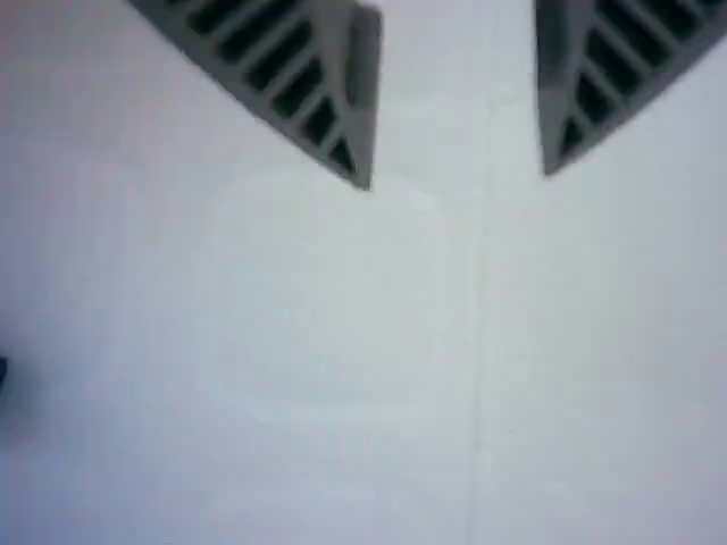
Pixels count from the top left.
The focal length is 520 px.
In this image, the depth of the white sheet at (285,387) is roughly 24.1 cm.
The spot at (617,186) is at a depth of 24.1 cm.
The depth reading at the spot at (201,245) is 24.5 cm.
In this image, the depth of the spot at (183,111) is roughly 24.9 cm.
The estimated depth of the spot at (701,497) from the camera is 23.4 cm.
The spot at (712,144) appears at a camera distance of 24.0 cm.
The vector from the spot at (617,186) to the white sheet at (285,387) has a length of 18.0 cm.
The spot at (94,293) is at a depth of 24.6 cm.
